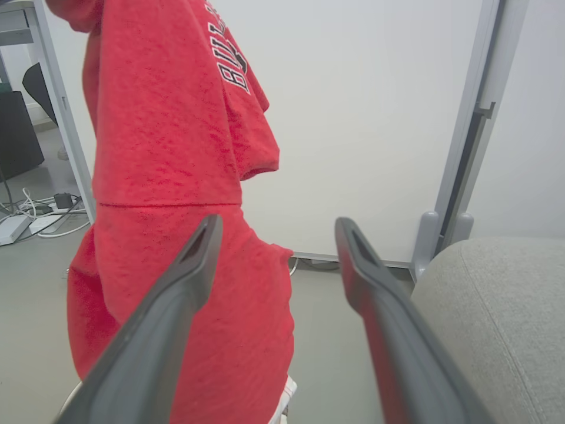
Q: How far from the camera would you say the point at (54, 42) is?
A) 26.8 inches
B) 13.7 inches
A: A)
Q: I need to know: is the point at (7, 394) over 40 inches from the camera?
A) No
B) Yes
A: A)
Q: How far does the camera sit from the point at (409, 381)?
A) 2.2 inches
B) 0.5 inches
C) 1.0 inches
A: A)
Q: Tell me if the point at (382, 149) is beyond 10 inches from the camera.
A) Yes
B) No
A: A)
Q: how far away is the point at (432, 159) from the camera in this shot
A) 48.4 inches
B) 25.8 inches
A: B)
Q: depth of the point at (539, 181)
A) 13.0 inches
B) 3.5 inches
C) 6.8 inches
D) 24.9 inches
A: D)
Q: So how far is the point at (54, 42) from the point at (409, 381)?
A) 23.0 inches
B) 38.2 inches
C) 63.7 inches
D) 13.8 inches
A: B)
